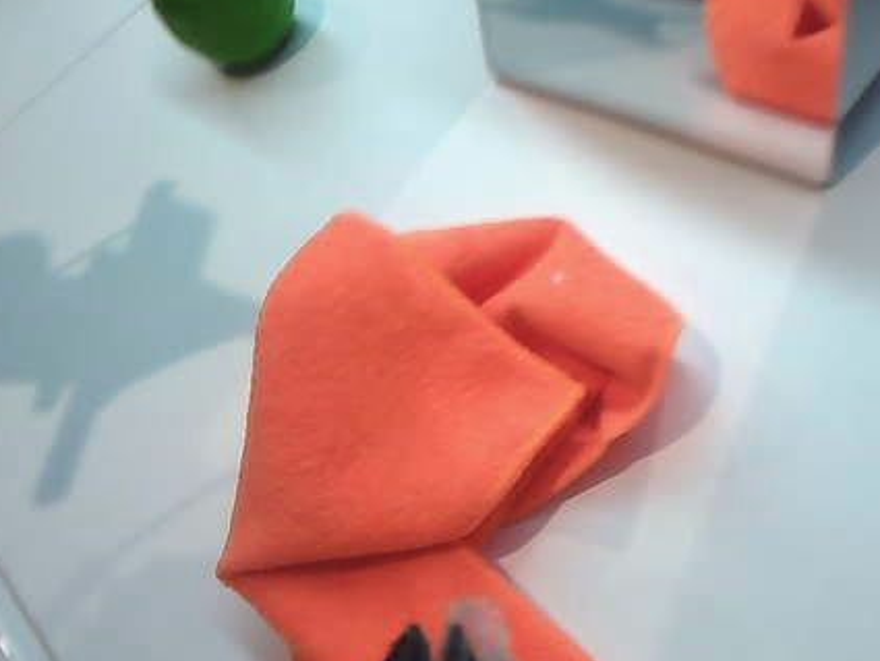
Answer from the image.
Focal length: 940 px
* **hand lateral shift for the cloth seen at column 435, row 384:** 3.0 centimetres to the left
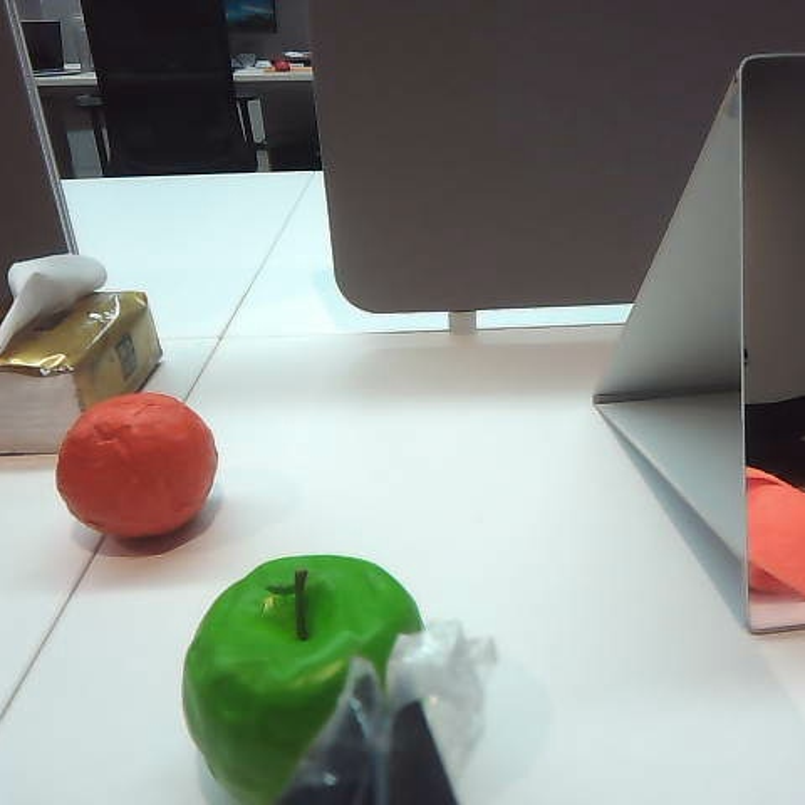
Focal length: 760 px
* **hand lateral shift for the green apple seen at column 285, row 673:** 4.1 centimetres to the left
